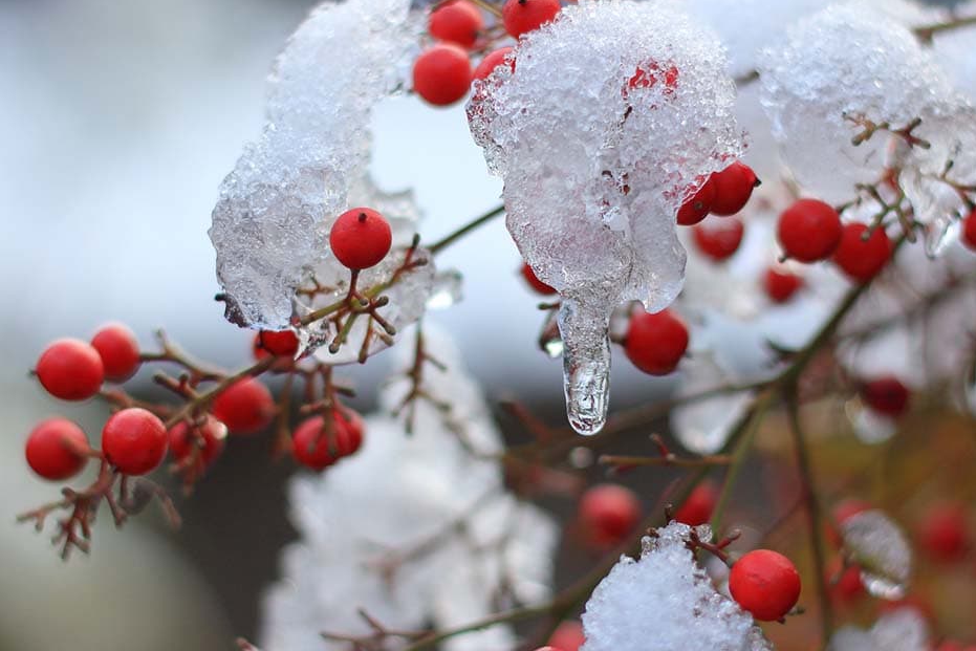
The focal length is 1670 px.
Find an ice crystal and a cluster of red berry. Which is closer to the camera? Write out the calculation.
Ice crystal: pixel (605, 163), depth ≈ 18.3 cm
Cluster of red berry: pixel (200, 407), depth ≈ 21.4 cm
Compare the depths: 18.3 < 21.4
Closer: ice crystal
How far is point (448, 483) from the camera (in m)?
0.28
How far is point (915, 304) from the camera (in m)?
0.28
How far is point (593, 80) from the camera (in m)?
0.18
